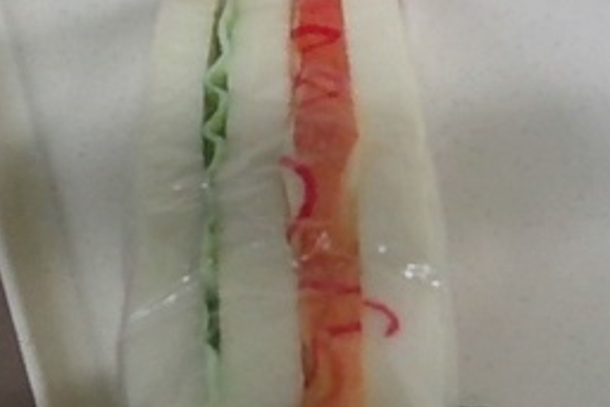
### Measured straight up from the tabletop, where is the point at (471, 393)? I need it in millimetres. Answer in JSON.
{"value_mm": 0}

